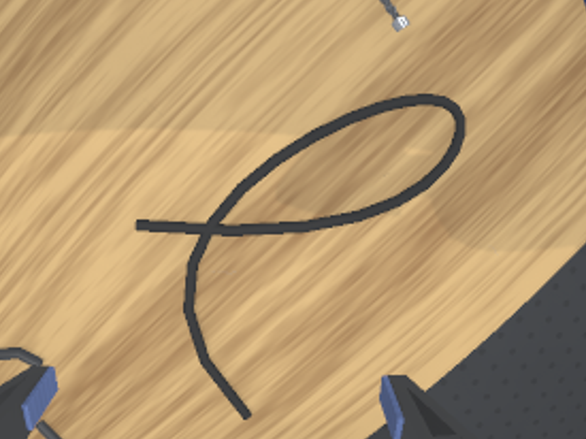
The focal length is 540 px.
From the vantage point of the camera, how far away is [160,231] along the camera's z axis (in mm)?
245

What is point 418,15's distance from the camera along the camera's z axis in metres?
0.233

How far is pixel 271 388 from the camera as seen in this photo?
26.8 centimetres

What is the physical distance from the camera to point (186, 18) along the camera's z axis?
230mm

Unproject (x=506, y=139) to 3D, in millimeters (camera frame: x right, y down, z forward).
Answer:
(104, -39, 245)

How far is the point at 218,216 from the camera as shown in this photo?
0.243 meters

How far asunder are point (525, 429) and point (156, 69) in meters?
0.280

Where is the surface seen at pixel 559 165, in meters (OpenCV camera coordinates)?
(0.135, -0.028, 0.248)

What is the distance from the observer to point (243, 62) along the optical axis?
0.772 ft

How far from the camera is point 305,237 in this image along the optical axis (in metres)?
0.252

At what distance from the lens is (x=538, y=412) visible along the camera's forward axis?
277 mm

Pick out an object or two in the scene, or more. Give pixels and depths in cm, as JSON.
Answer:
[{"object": "bolt", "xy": [386, 3], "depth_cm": 22.6}]
